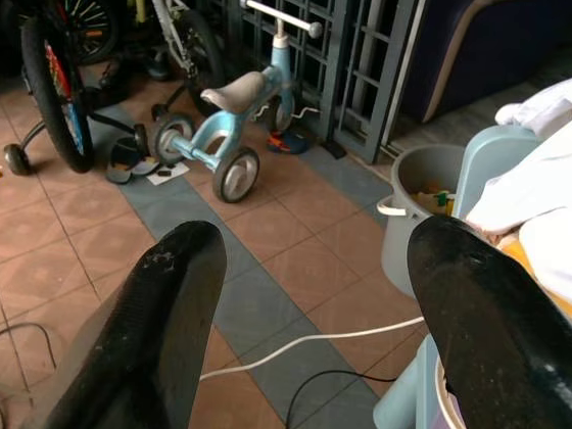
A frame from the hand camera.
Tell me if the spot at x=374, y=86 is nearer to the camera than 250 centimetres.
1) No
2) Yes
2)
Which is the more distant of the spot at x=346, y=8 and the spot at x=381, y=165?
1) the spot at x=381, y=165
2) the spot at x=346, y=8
1)
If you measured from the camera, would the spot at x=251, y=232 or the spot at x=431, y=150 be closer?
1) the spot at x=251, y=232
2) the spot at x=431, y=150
2)
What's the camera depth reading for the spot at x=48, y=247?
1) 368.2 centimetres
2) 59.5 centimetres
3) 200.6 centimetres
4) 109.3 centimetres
4)
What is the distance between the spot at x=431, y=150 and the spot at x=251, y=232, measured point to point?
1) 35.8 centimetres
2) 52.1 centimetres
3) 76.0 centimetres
2)
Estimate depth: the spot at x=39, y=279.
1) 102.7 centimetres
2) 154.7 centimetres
1)
